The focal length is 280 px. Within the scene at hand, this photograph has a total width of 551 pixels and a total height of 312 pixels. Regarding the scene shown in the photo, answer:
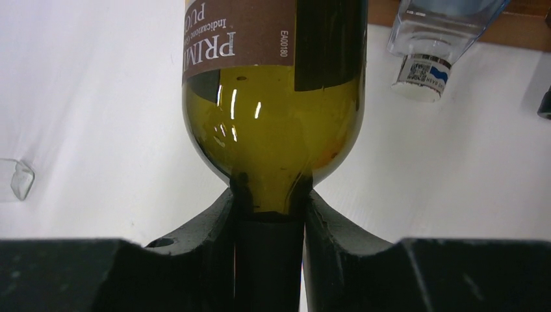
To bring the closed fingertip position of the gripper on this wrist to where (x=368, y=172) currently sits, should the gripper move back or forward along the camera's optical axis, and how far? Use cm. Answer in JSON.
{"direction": "forward", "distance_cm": 10.8}

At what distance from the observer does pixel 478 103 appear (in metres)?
0.232

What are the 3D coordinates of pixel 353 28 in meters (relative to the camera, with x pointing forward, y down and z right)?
(0.093, -0.043, 0.026)

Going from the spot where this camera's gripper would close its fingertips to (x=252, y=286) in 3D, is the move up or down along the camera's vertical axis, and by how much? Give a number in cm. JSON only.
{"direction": "down", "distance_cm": 3.1}

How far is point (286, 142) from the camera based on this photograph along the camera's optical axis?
9.1 cm

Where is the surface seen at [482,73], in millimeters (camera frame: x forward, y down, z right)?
(233, -70, 174)

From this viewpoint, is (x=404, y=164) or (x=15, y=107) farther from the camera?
(x=15, y=107)

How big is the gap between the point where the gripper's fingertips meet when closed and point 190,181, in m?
0.201

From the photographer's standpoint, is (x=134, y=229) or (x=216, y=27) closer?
(x=216, y=27)

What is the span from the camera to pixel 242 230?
104 mm

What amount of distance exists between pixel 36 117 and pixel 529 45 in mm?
617

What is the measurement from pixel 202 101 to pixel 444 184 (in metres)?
0.223

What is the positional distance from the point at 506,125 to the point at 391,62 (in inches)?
4.16

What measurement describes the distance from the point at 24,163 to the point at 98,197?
17.6cm

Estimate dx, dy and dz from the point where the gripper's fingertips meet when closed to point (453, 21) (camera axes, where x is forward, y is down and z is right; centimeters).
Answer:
(1.9, -9.9, 11.0)

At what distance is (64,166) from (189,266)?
45.6cm

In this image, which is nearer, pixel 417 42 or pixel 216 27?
pixel 216 27

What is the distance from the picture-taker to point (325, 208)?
0.342 ft

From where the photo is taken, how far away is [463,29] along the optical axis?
0.551ft

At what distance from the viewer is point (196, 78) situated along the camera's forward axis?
0.305ft

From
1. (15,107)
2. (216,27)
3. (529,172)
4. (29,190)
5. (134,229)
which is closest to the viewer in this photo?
(216,27)

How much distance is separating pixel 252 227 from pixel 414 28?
171mm

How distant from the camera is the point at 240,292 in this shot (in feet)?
0.347

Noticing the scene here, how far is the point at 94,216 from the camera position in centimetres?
37.5

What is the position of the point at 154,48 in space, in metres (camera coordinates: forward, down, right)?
(0.367, -0.143, -0.157)

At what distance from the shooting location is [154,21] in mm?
372

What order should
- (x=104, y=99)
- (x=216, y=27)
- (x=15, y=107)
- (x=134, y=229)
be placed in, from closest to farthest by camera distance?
1. (x=216, y=27)
2. (x=134, y=229)
3. (x=104, y=99)
4. (x=15, y=107)
